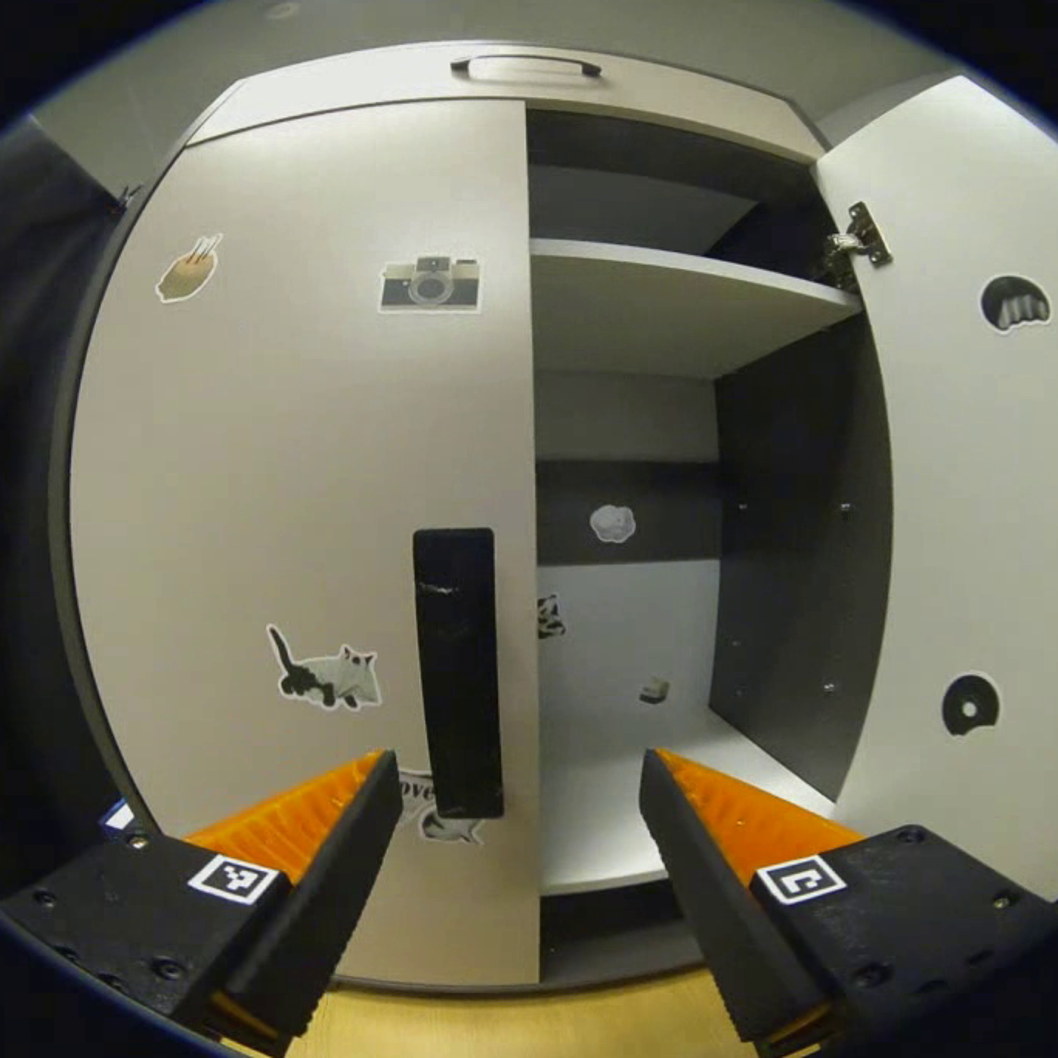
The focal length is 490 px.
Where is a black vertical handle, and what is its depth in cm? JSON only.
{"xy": [458, 675], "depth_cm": 18.0}
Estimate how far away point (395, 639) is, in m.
0.21
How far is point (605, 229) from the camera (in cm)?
45.2
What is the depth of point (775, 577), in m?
0.45
